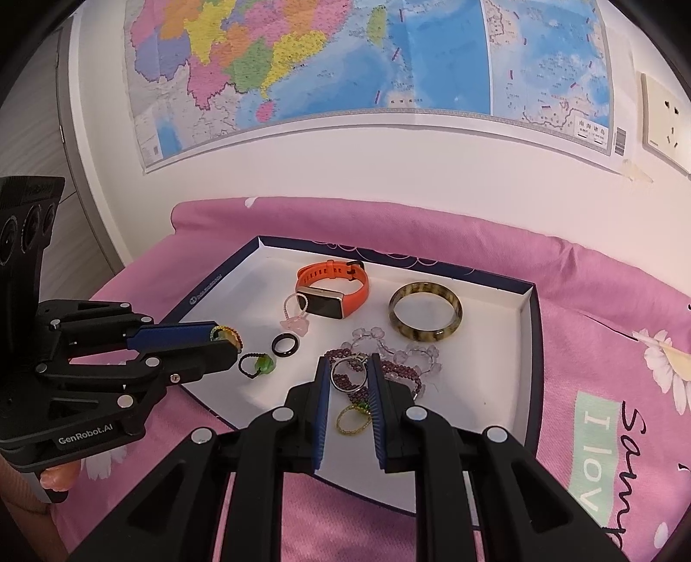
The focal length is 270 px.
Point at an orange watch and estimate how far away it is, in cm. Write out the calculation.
Position in the image: (327, 303)
Edge pixels: (295, 288), (368, 290)
Span in the image = √((368 - 295)² + (290 - 288)²) = 73 px
Physical span ≈ 6.2 cm
Depth = focal length × physical span / span in the image = 270 × 6.2 / 73 = 22.9 cm
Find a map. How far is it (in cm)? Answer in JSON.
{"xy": [327, 71], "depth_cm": 21.3}
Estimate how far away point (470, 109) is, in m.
0.18
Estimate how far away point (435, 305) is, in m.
0.22
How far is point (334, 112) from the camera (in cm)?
24.8
